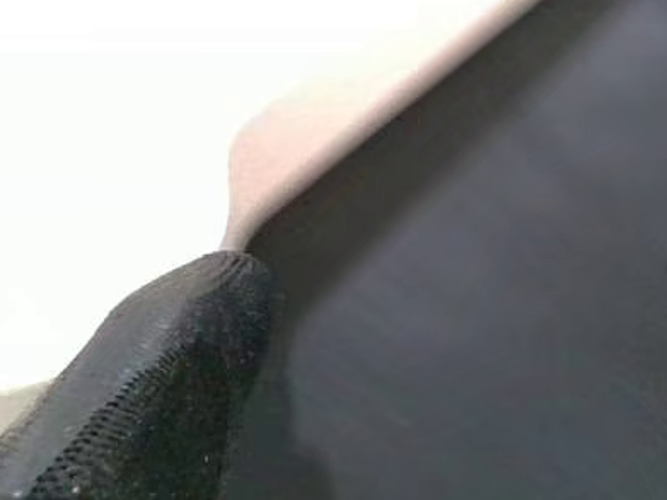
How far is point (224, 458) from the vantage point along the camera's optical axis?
3.40 inches

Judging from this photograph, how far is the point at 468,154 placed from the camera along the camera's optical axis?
0.579 ft

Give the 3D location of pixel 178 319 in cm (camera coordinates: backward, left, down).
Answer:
(-7.6, 1.6, 0.7)

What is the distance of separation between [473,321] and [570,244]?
0.108 ft

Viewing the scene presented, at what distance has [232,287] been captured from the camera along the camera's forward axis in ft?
0.285

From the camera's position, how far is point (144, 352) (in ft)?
0.232

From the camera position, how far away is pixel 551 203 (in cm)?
17.2

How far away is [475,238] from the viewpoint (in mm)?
168

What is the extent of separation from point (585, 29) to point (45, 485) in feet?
0.583

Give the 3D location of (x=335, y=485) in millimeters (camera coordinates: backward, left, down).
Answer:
(-147, -1, 49)

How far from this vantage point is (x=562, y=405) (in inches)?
5.83

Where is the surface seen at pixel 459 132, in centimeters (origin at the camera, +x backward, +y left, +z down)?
(-17.8, -3.4, -3.1)

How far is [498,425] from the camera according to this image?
149 millimetres

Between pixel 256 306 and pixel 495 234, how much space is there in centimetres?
9.2

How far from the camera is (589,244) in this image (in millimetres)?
167

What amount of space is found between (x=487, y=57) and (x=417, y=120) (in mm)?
28

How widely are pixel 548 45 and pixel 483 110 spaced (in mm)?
29
